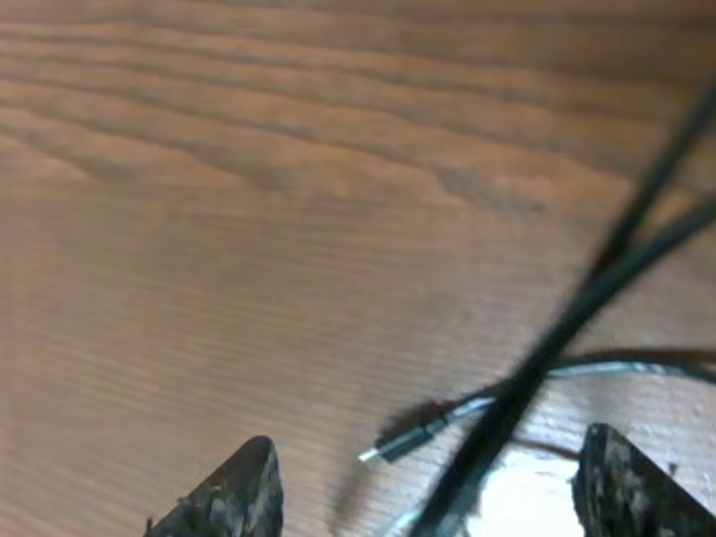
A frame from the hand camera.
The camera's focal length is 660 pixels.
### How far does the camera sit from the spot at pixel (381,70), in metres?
0.237 m

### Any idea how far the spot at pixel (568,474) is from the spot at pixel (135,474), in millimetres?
183 mm

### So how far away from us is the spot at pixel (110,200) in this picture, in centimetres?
29.8 cm

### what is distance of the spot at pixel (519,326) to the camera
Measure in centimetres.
21.2 cm

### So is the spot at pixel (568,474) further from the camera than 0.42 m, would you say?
no

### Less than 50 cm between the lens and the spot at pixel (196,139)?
yes

